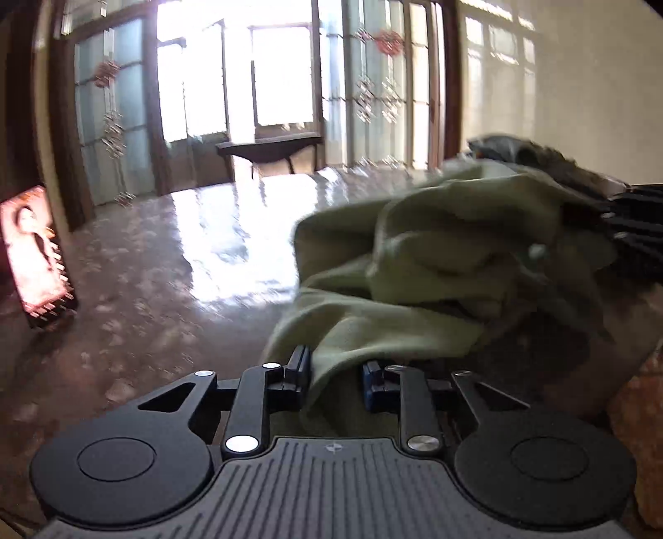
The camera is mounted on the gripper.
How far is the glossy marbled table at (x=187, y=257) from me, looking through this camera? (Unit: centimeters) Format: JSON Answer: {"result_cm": 40.9}
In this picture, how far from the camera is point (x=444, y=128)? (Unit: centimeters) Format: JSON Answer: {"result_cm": 238.3}
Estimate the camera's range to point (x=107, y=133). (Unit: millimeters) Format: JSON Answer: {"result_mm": 1977}
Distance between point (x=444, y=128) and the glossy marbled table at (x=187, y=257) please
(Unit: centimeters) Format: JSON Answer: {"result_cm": 262.4}
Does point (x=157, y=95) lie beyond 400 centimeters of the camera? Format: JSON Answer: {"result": false}
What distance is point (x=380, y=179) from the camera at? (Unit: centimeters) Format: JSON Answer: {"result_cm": 75.9}
